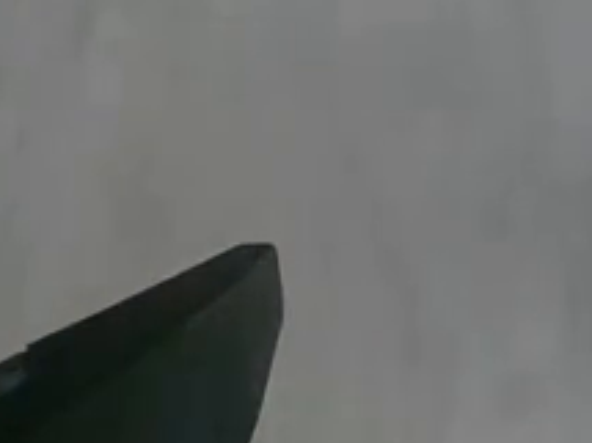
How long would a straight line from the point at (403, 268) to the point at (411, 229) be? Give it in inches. 0.4 inches
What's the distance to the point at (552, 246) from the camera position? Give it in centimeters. 21.3 centimeters
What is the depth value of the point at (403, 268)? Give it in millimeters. 225 millimeters
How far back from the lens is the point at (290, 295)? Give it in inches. 9.2 inches
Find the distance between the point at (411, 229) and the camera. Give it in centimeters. 23.0 centimeters
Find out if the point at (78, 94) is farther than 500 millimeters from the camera no
